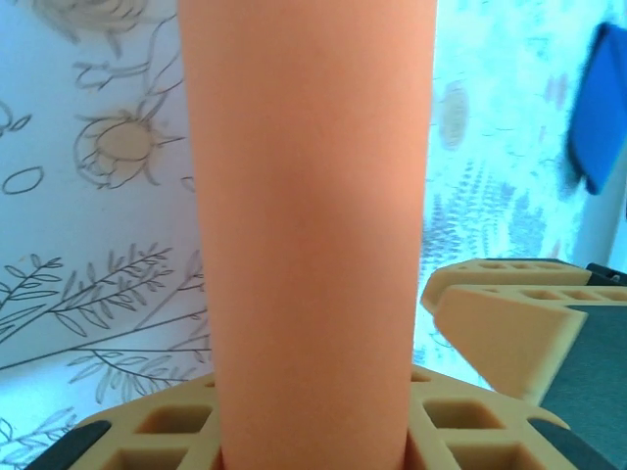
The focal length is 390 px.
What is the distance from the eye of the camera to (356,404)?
0.172ft

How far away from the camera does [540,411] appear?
0.214 ft

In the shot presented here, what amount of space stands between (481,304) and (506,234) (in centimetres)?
23.7

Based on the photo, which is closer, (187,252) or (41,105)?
(41,105)

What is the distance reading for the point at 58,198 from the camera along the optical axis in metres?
0.089

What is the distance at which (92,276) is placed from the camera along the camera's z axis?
98 millimetres

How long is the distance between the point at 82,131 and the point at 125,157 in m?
0.011

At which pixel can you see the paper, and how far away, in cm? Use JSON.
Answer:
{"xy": [309, 225], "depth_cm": 4.6}

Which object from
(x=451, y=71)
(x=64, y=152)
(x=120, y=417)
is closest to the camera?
(x=120, y=417)

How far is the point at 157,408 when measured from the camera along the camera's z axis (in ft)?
0.230

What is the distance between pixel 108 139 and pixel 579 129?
458 mm

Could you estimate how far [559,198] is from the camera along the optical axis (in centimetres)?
43.9

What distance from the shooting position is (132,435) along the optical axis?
2.38 inches

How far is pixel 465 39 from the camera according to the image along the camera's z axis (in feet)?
0.681

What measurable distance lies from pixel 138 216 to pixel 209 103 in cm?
6.8

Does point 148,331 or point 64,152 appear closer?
point 64,152

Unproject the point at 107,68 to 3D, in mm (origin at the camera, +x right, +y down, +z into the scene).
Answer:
(-48, -39, 90)

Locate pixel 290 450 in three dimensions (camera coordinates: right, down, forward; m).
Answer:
(-0.003, 0.030, 0.053)
